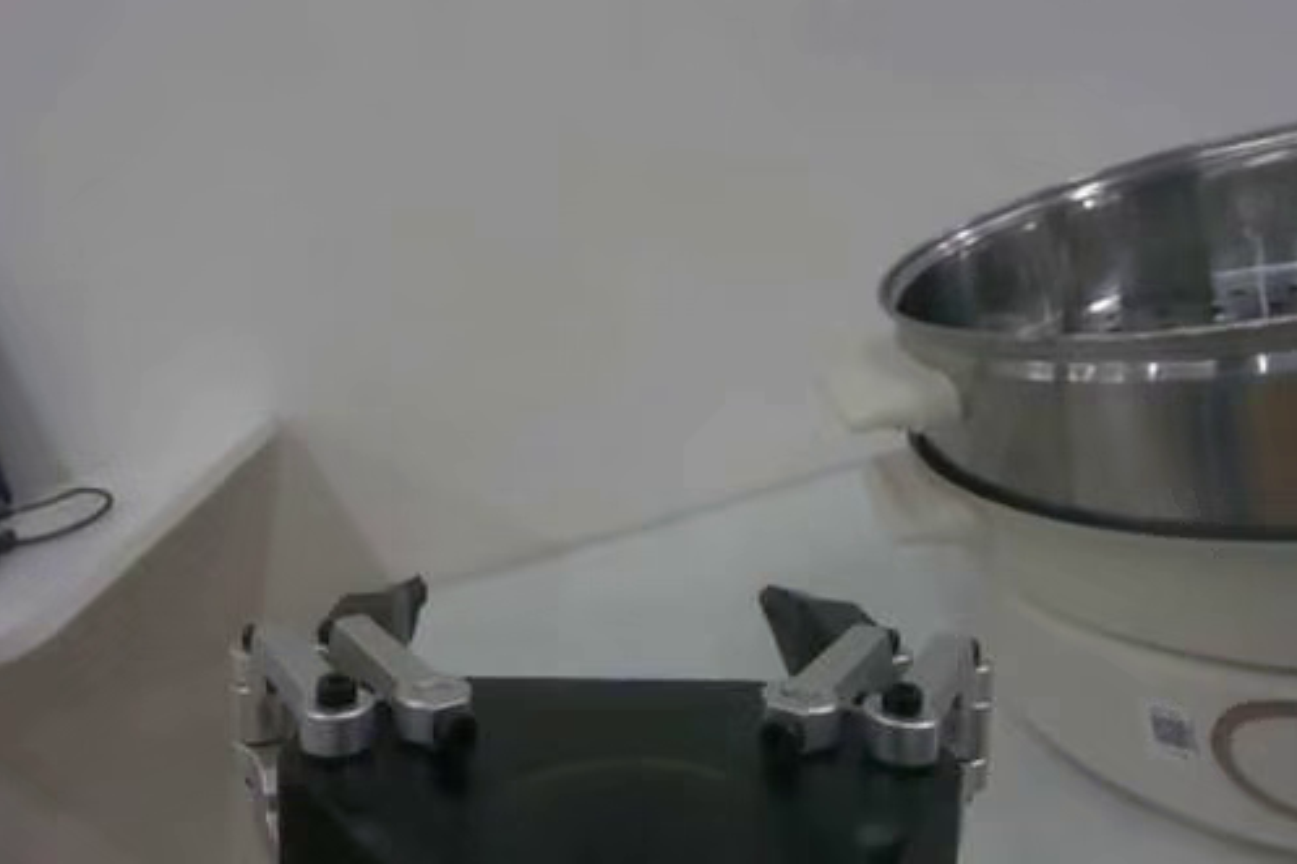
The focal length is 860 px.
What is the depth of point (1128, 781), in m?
0.36
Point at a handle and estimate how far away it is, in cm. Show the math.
Location: (891, 395)
Edges: (825, 387), (948, 381)
Apparent size = sqrt((948 - 825)^2 + (387 - 381)^2) = 123 px
Physical size ≈ 5.5 cm
Depth = focal length * physical size / apparent size = 860 * 5.5 / 123 = 38.5 cm
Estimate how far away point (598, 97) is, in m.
0.68
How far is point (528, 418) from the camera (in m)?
0.75
